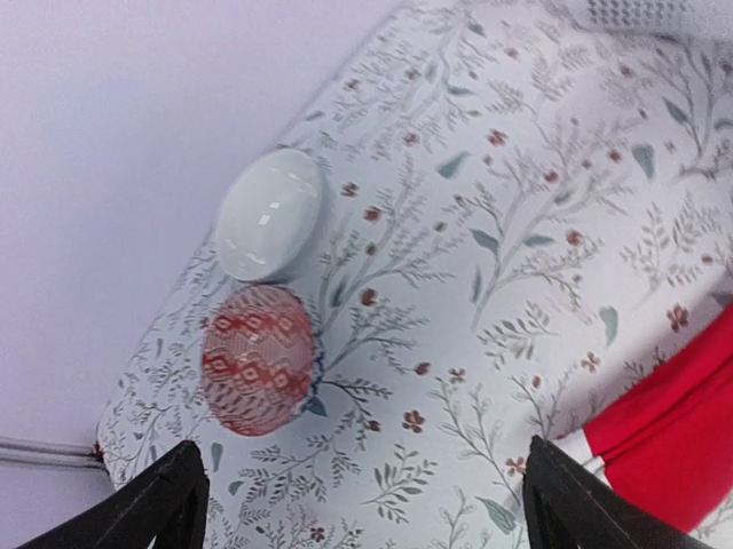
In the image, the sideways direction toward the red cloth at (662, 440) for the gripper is right.
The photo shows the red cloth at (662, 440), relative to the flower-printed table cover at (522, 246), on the right.
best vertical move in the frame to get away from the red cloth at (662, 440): up
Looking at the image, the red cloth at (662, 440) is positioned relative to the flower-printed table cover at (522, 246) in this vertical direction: down.
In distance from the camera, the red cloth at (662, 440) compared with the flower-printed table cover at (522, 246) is closer.
